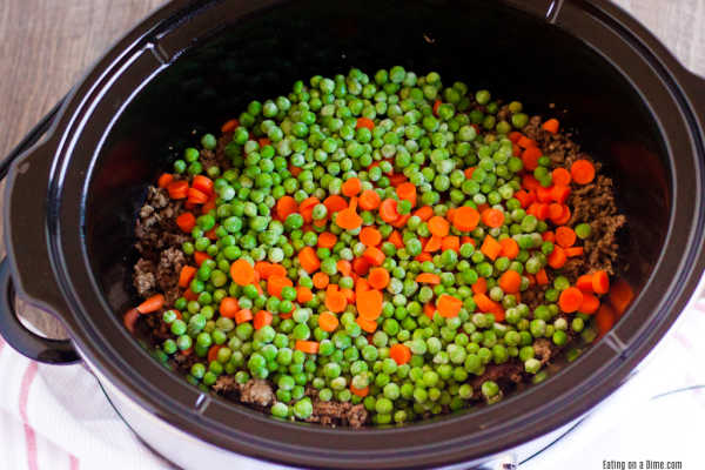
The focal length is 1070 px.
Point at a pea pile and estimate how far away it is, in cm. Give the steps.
Pixel: (376, 249)
Opposite edges: (126, 316), (588, 235)
Size in pixels = √((588 − 126)² + (316 − 235)²) = 469 px
Actual size ≈ 24.0 cm
Distance = focal length × actual size / size in pixels = 1070 × 24.0 / 469 = 54.8 cm
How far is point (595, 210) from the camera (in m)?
0.549
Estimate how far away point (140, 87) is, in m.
0.516
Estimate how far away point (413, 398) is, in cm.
52.0
